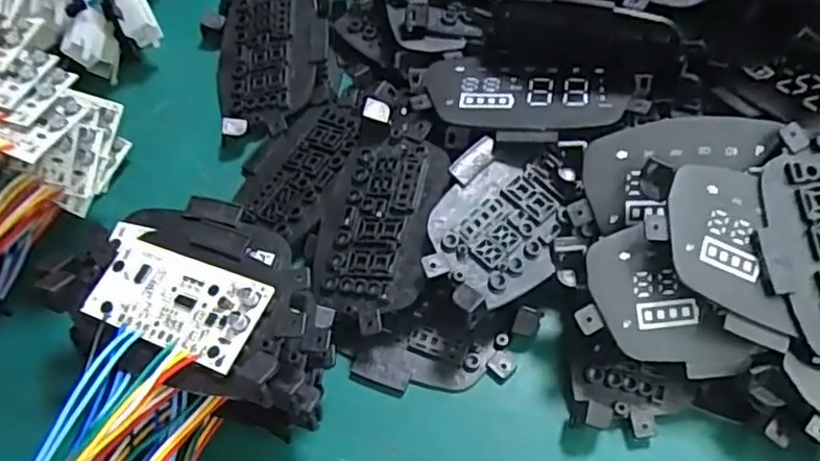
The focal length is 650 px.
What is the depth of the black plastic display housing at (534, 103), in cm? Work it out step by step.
Edge pixels: (419, 81), (623, 119)
Physical size ≈ 10.4 cm
Size in pixels = √((623 − 419)² + (119 − 81)²) = 208 px
Depth = focal length × physical size / size in pixels = 650 × 10.4 / 208 = 32.5 cm
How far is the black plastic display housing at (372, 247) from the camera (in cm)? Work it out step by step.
Edge pixels: (410, 135), (363, 334)
Physical size ≈ 10.0 cm
Size in pixels = √((410 − 363)² + (334 − 135)²) = 204 px
Depth = focal length × physical size / size in pixels = 650 × 10.0 / 204 = 31.9 cm
